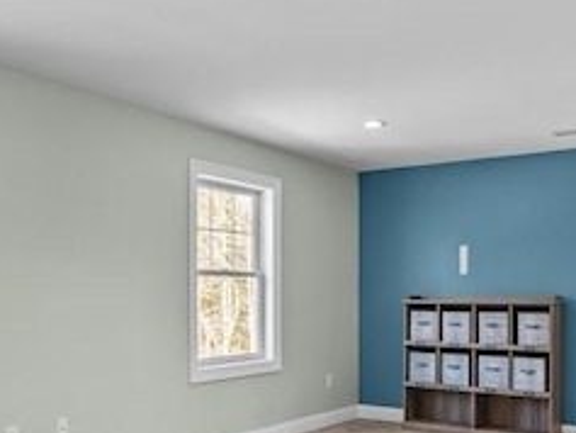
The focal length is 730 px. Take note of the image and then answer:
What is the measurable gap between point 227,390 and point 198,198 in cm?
143

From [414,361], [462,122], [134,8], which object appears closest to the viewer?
[134,8]

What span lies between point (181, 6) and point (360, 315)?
429 centimetres

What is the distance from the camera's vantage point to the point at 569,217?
583 cm

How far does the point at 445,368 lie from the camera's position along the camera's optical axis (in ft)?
19.8

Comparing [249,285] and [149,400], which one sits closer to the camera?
[149,400]

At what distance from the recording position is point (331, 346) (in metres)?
6.56

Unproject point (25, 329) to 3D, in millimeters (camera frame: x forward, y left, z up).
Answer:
(4102, 1434, -642)

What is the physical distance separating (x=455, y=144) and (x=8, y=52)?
11.0ft

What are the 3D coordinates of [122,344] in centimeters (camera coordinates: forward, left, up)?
(464, 103, -82)

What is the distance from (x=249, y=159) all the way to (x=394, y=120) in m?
1.27

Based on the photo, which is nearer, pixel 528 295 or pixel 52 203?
pixel 52 203

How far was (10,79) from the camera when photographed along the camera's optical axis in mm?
4200

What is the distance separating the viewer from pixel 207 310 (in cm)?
546

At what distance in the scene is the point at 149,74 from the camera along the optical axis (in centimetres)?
423

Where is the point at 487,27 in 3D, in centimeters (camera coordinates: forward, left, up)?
(339, -92, 84)

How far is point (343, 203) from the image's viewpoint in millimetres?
6878

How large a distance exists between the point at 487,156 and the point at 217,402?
309 centimetres

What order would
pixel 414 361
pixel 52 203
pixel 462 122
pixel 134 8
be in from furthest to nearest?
pixel 414 361, pixel 462 122, pixel 52 203, pixel 134 8

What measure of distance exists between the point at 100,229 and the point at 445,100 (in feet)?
7.43

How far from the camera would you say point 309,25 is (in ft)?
11.2

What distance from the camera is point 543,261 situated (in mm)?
5927

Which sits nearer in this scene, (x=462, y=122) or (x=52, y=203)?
(x=52, y=203)
